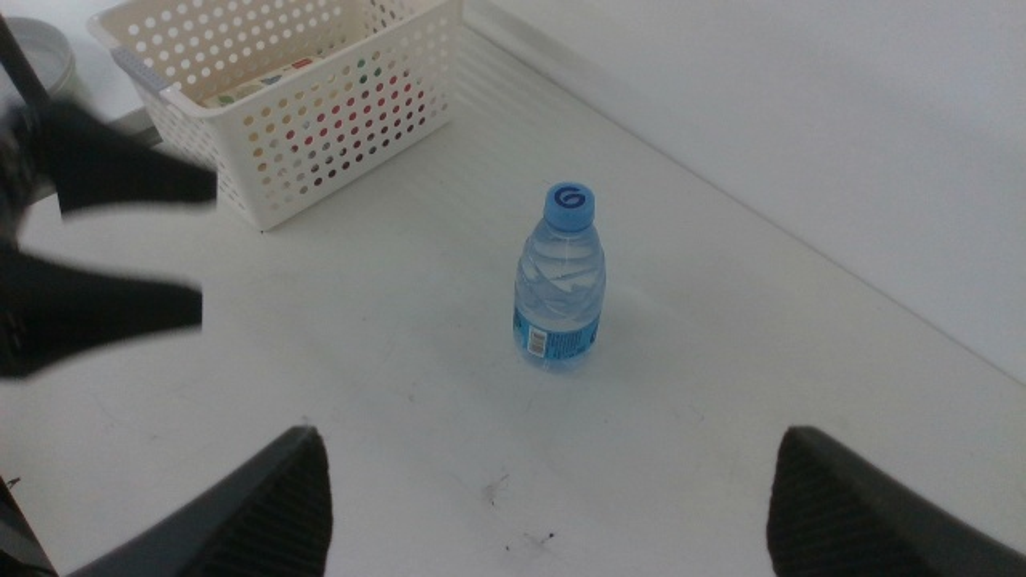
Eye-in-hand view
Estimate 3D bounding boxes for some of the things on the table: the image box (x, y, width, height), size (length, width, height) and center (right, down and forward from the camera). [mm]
- clear plastic water bottle: [513, 183, 93, 187]; [60, 38, 172]; [32, 4, 510] mm

